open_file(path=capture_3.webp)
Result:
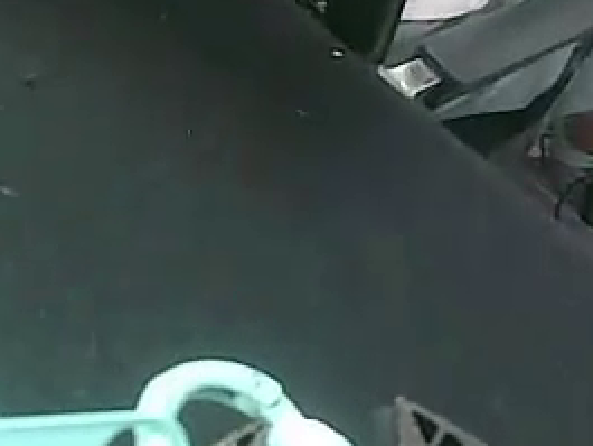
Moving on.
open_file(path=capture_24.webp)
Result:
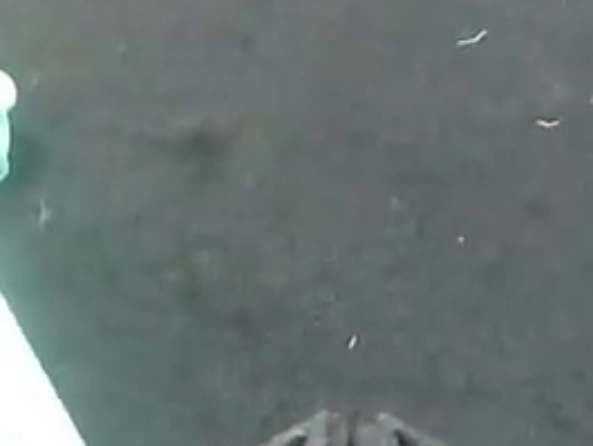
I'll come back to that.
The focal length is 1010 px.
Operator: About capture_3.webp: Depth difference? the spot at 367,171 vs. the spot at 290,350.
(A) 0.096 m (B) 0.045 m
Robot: (B) 0.045 m
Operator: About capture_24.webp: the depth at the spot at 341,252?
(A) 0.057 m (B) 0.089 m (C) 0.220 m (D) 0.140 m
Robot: (C) 0.220 m
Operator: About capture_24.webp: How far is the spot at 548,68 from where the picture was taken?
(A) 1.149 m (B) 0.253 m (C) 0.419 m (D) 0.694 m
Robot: (B) 0.253 m
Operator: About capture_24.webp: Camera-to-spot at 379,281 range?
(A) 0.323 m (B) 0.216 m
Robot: (B) 0.216 m
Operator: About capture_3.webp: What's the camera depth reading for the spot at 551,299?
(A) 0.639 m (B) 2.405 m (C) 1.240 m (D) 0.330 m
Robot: (D) 0.330 m
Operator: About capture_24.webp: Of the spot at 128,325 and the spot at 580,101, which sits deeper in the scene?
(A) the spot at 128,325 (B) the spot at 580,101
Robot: (B) the spot at 580,101
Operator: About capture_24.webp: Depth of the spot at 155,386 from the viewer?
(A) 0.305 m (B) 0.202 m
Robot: (B) 0.202 m
